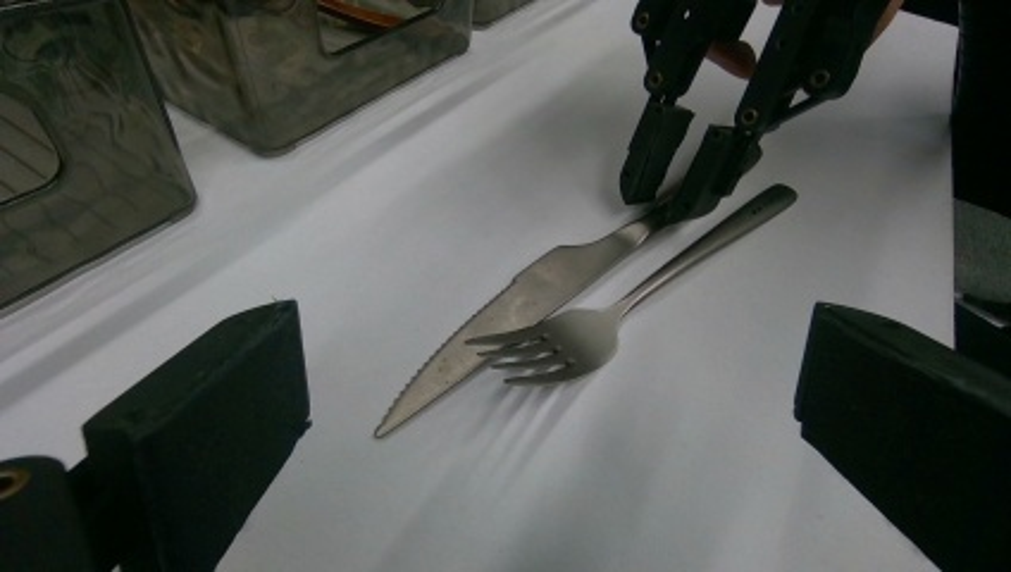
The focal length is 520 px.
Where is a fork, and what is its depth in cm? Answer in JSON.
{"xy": [563, 349], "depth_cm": 17.0}
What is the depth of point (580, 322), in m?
0.18
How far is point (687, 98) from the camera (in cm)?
29.9
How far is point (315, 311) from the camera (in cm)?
17.1
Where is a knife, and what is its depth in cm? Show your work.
Position in the image: (559, 275)
Endpoints: (500, 293), (525, 325)
Apparent size = sqrt((525 - 500)^2 + (325 - 293)^2) = 41 px
Real size ≈ 1.5 cm
Depth = focal length * real size / apparent size = 520 * 1.5 / 41 = 19.0 cm
